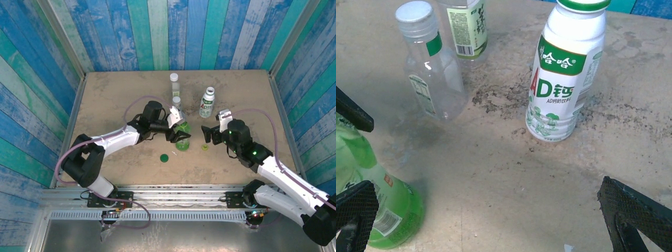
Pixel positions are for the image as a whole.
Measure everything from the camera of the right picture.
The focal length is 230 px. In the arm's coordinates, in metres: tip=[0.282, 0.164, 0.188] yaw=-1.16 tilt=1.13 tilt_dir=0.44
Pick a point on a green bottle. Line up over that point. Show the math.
Green bottle: at (337, 174)
Spot straight below the gripper: (499, 249)
Error right in the picture ≈ -0.093 m
Error up in the picture ≈ 0.022 m
Picture right, in the arm's axes = (cos(yaw), sin(yaw)) = (cos(-1.16), sin(-1.16)) = (0.399, -0.917)
Picture up, in the arm's axes = (-sin(yaw), cos(yaw)) = (0.917, 0.399)
Move = error right × picture right + error up × picture up = -0.093 × (0.399, -0.917) + 0.022 × (0.917, 0.399) = (-0.017, 0.094) m
New position = tip + move = (0.282, 0.164) + (-0.017, 0.094) = (0.265, 0.258) m
Length of the move = √((-0.017)² + 0.094²) = 0.096 m
Already lined up (within 0.02 m)? 0.096 ≥ 0.02, so no
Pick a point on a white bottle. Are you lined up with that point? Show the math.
White bottle: at (566, 62)
Spot straight below the gripper: (499, 249)
Error right in the picture ≈ 0.068 m
Error up in the picture ≈ 0.125 m
Picture right, in the arm's axes = (cos(yaw), sin(yaw)) = (cos(-1.16), sin(-1.16)) = (0.399, -0.917)
Picture up, in the arm's axes = (-sin(yaw), cos(yaw)) = (0.917, 0.399)
Move = error right × picture right + error up × picture up = 0.068 × (0.399, -0.917) + 0.125 × (0.917, 0.399) = (0.142, -0.012) m
New position = tip + move = (0.282, 0.164) + (0.142, -0.012) = (0.424, 0.152) m
Length of the move = √(0.142² + (-0.012)²) = 0.143 m
Lined up (within 0.02 m)? 0.143 ≥ 0.02, so no
